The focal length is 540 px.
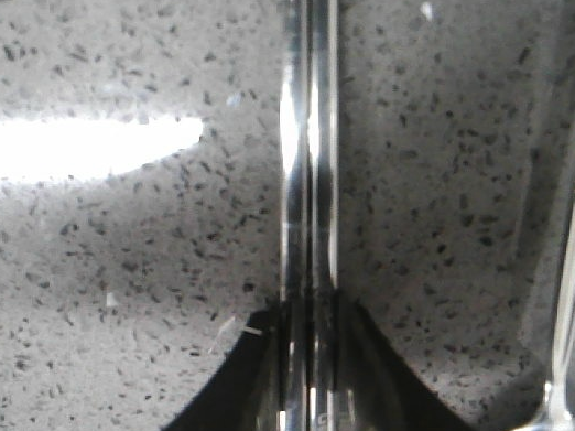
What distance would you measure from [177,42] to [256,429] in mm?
68

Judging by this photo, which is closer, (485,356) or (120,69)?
(120,69)

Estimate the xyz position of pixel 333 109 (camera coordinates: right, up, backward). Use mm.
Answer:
(9, 21, -106)

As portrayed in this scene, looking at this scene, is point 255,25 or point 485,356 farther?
point 485,356

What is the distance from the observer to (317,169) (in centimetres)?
11.1

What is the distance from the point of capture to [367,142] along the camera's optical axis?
10.9 centimetres

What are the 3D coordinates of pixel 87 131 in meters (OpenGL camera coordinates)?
(-0.039, 0.016, -0.106)

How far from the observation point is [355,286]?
0.122 metres

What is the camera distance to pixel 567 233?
118mm

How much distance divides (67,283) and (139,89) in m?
0.045

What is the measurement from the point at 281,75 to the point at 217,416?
62mm

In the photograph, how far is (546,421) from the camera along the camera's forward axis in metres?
0.136

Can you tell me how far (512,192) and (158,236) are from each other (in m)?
0.076

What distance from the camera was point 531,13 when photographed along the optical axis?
10.1cm

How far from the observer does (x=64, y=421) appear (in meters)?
0.132

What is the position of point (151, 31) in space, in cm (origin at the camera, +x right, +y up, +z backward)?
(-2.5, 3.4, -10.0)

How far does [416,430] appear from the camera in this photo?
7.1cm

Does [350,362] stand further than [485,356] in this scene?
No

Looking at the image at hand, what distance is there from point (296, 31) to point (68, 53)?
0.042 meters

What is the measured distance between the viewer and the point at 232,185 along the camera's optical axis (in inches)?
4.40

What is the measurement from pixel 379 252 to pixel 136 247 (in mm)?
52
